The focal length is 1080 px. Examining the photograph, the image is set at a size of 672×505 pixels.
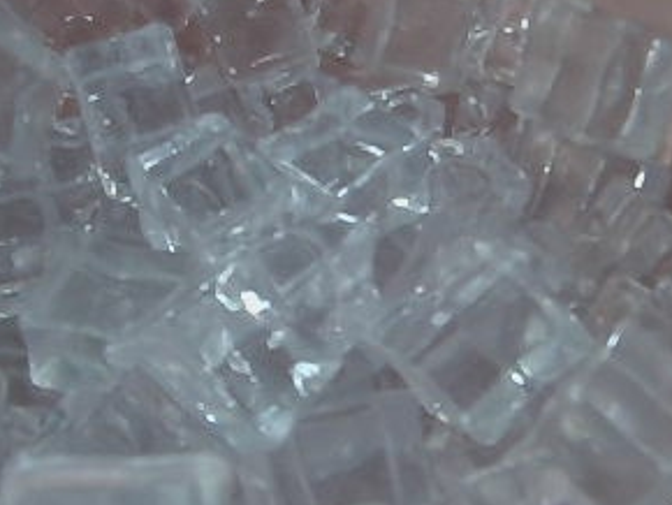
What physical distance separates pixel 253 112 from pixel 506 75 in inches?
2.05

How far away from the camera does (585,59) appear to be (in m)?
0.200

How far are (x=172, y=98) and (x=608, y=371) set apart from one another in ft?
0.346

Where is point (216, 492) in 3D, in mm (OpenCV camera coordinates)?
(-15, 30, 136)

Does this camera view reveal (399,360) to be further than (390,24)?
No

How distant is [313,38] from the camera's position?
23.4cm

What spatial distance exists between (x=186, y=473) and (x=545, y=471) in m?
0.046

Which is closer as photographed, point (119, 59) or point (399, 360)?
point (399, 360)

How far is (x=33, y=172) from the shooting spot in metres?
0.205

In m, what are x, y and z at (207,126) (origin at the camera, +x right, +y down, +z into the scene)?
(-0.024, -0.023, 0.201)

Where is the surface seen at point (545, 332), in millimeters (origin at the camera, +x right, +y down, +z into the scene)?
(32, 12, 165)

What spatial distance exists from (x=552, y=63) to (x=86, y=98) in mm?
90

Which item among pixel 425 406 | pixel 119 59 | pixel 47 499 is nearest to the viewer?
pixel 47 499

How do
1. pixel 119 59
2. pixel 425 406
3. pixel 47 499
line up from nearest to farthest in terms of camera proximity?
pixel 47 499
pixel 425 406
pixel 119 59

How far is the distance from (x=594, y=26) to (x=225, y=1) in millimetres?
78

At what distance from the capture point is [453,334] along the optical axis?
6.71 inches

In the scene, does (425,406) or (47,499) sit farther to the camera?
(425,406)

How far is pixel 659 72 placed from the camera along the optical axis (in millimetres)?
193

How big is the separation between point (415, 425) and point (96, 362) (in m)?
0.057

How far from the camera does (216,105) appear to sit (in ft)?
0.728

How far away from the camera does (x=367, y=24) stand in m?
0.233

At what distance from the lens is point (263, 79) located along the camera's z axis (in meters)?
0.230

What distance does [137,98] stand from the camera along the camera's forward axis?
8.25 inches
